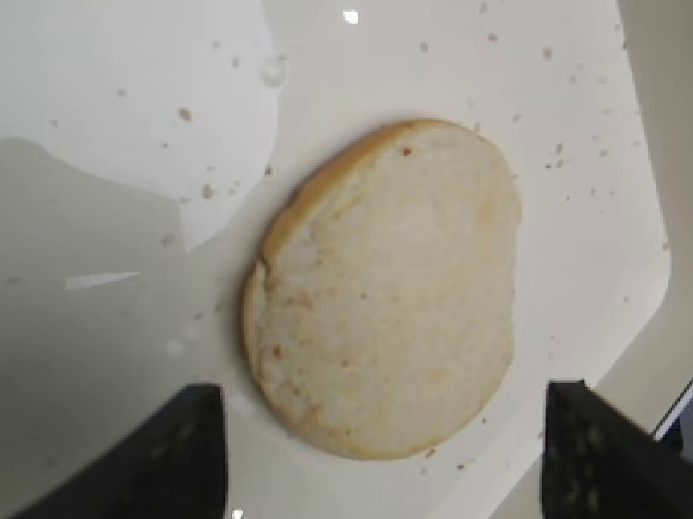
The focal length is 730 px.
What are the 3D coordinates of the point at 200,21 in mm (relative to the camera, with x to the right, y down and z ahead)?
(-28, -46, 146)

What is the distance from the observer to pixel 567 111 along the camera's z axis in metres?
0.223

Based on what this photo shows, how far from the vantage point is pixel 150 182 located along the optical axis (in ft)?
0.487

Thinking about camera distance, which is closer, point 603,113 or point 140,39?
point 140,39

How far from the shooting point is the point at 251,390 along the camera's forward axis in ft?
0.577

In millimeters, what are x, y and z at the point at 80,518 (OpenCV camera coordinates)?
(-28, 27, 79)

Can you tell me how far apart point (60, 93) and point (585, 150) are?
0.161 meters

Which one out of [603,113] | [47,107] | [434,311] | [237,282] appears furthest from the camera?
[603,113]

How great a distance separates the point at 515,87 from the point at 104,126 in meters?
0.116

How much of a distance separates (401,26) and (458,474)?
139mm

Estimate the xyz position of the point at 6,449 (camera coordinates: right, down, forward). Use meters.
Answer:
(-0.065, 0.036, 0.145)

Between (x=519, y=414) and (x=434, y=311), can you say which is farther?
(x=519, y=414)

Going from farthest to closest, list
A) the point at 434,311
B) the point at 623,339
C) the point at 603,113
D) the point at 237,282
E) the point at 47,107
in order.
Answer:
the point at 623,339 > the point at 603,113 > the point at 434,311 > the point at 237,282 > the point at 47,107

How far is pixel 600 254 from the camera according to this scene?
9.96 inches

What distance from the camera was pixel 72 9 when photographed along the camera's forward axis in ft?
0.434

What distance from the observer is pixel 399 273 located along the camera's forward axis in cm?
17.9

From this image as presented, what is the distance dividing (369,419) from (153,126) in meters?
0.089

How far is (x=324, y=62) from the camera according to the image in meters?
0.166

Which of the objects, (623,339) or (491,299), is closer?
(491,299)

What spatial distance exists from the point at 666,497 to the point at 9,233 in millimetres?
115

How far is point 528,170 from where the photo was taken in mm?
218

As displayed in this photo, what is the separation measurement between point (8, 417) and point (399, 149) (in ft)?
0.321

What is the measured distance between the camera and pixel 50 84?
133 millimetres
